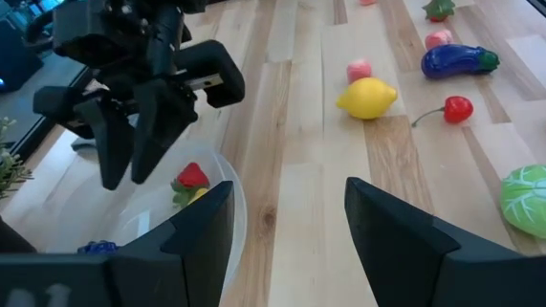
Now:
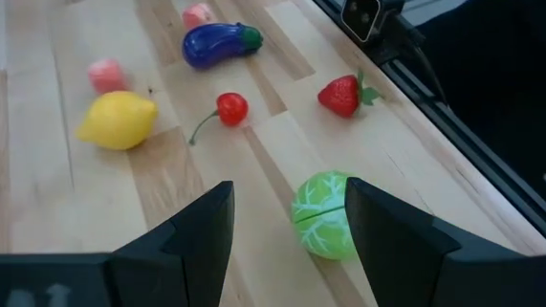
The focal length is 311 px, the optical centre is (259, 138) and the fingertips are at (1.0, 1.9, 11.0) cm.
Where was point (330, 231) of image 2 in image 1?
[539, 204]
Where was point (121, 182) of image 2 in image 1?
[356, 140]
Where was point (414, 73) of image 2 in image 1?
out of view
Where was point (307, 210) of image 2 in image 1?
[519, 184]
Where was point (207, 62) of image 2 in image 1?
[441, 74]
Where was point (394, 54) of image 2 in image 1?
out of view
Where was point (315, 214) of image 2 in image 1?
[527, 187]
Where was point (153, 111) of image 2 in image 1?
[394, 96]
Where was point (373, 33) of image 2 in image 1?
out of view
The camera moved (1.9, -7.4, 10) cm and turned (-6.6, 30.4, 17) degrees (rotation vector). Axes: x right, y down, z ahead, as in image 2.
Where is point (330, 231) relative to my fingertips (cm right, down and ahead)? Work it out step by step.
Match in image 1: (539, 204)
Lens distortion: small
Without the rotation = (539, 204) rotated by (6.6, -30.4, -17) degrees = (324, 113)
Disparity in y = 113 - 231 = -118 px
Pixels from centre = 113 - 138 = -25 px
Depth = (focal length * move down - pixels from centre * move ahead) / disparity = (311 * (-7.4) - (-25) * 10) / (-118) = (-2301.4 - (-250)) / (-118) = -2051.4 / (-118) = 17.4 cm
Right of the camera = (x - centre x) * depth / focal length = (330 - 259) * 17.4 / 311 = 4.0 cm
Down from the camera = (y - centre y) * depth / focal length = (231 - 138) * 17.4 / 311 = 5.2 cm
From the fingertips = (right, down, depth) - fingertips = (4.0, 5.2, 17.4) - (1.0, 1.9, 11.0) = (3.0, 3.3, 6.4) cm
If I closed now, would that point be between the fingertips? no
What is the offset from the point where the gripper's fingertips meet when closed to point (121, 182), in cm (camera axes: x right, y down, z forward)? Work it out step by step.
Match in image 1: (356, 140)
Lens distortion: small
Without the rotation = (356, 140) rotated by (6.6, -30.4, -17) degrees = (180, 100)
Disparity in y = 100 - 182 = -82 px
Pixels from centre = 100 - 138 = -38 px
Depth = (focal length * move down - pixels from centre * move ahead) / disparity = (311 * (-7.4) - (-38) * 10) / (-82) = (-2301.4 - (-380)) / (-82) = -1921.4 / (-82) = 23.4 cm
Right of the camera = (x - centre x) * depth / focal length = (121 - 259) * 23.4 / 311 = -10.4 cm
Down from the camera = (y - centre y) * depth / focal length = (182 - 138) * 23.4 / 311 = 3.3 cm
From the fingertips = (right, down, depth) - fingertips = (-10.4, 3.3, 23.4) - (1.0, 1.9, 11.0) = (-11.4, 1.4, 12.4) cm
If I closed now, would that point be between the fingertips? no
